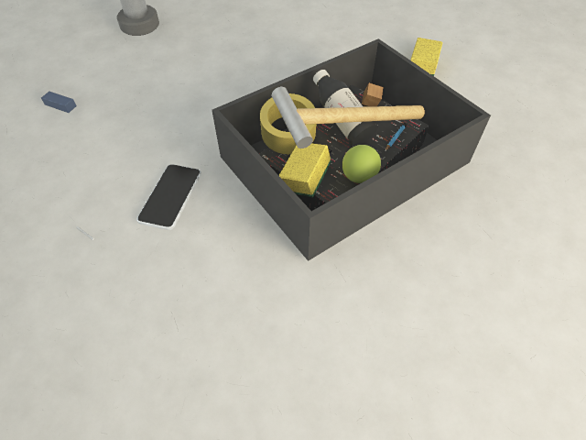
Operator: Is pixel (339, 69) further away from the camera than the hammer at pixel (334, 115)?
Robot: yes
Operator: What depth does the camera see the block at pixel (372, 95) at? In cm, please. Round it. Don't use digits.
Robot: eighty-seven centimetres
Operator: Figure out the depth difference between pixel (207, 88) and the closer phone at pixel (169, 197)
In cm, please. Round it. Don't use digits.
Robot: twenty-one centimetres
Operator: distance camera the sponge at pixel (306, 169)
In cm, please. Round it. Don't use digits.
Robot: seventy-four centimetres
